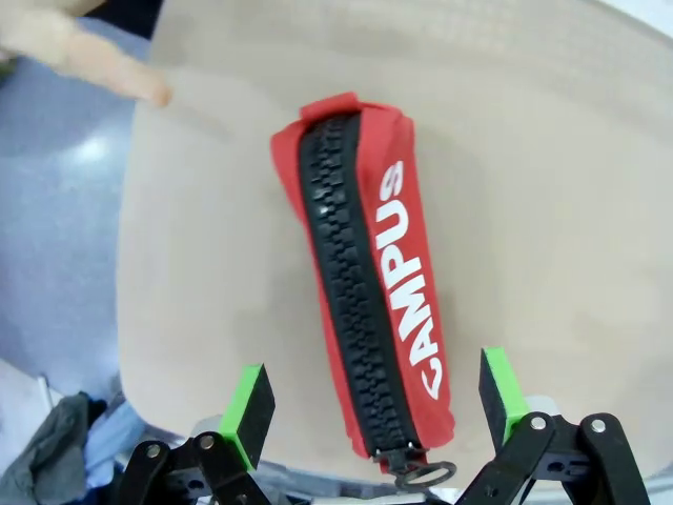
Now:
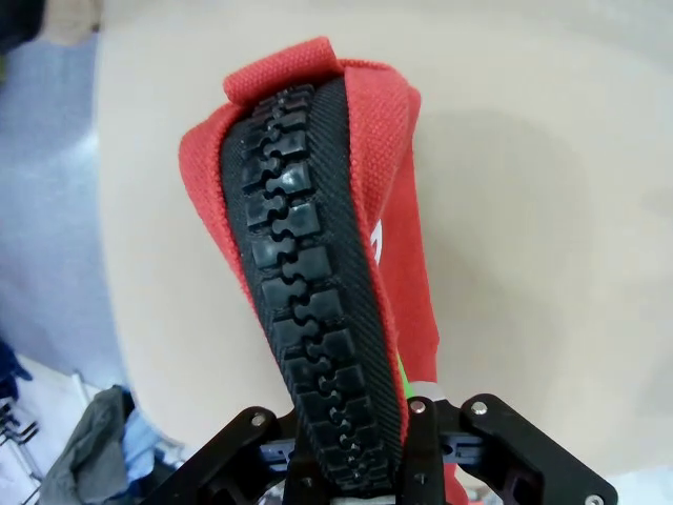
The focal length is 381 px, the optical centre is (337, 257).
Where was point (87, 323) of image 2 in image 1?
[62, 327]
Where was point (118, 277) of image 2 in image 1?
[132, 255]
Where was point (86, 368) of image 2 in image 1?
[54, 373]
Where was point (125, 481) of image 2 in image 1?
[83, 487]
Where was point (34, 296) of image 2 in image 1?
[12, 292]
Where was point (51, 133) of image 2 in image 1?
[52, 132]
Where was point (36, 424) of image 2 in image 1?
out of view
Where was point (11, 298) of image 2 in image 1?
out of view
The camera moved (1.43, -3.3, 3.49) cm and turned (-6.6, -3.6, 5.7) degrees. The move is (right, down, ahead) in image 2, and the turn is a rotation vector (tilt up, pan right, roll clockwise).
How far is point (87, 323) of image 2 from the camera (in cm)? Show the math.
Same point in image 1: (62, 327)
Lens distortion: too large to triangulate
Depth: about 146.6 cm
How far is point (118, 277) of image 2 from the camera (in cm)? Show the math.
Same point in image 1: (132, 255)
Lens distortion: too large to triangulate
Depth: about 25.0 cm
